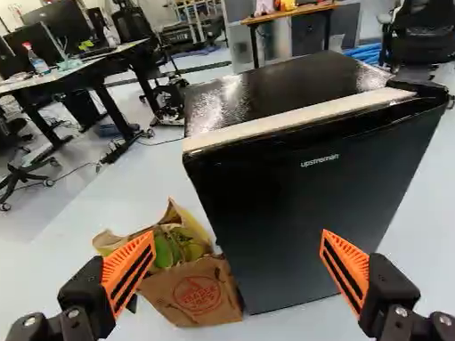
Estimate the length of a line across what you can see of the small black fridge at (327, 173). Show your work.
True span ≈ 44.1 cm
Opposite edges: (203, 206), (427, 147)
Span in the image = √((427 − 203)² + (206 − 147)²) = 232 px
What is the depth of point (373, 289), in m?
0.113
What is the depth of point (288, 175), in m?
0.390
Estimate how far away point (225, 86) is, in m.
0.556
